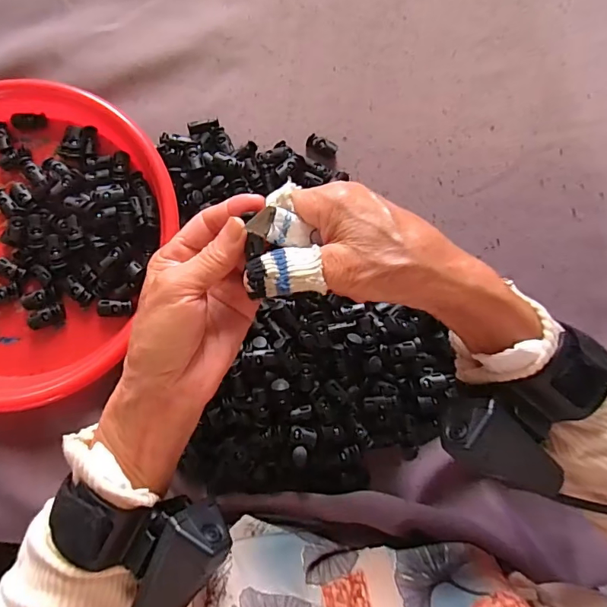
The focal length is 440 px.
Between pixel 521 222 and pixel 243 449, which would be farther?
pixel 521 222

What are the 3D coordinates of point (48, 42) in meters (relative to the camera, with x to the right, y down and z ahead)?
(-0.229, -0.234, 0.343)

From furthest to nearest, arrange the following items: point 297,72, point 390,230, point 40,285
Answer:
point 297,72, point 40,285, point 390,230

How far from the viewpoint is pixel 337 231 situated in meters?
0.234

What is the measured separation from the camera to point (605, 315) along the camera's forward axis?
0.405 metres

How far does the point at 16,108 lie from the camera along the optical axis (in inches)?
13.19

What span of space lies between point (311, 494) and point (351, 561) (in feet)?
0.152

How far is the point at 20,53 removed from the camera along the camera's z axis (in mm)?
339

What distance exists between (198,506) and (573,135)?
430 mm

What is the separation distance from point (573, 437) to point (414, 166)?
23.3 centimetres

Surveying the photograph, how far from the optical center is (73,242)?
33.1cm

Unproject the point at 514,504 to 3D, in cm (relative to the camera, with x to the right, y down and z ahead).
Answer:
(15.7, 14.7, 37.9)

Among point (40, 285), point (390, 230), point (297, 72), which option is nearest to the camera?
point (390, 230)

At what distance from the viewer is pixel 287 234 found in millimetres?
245

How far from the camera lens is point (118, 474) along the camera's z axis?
24.4 centimetres

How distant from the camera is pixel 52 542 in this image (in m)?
0.246

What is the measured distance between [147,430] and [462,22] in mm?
436

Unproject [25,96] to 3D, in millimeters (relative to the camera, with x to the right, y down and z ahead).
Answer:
(-237, -176, 330)

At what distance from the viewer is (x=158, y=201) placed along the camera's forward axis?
0.338 metres

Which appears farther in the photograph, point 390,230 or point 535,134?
point 535,134

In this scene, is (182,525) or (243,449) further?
(243,449)

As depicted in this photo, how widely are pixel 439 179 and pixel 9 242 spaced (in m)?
0.368

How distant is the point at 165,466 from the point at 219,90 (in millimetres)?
305
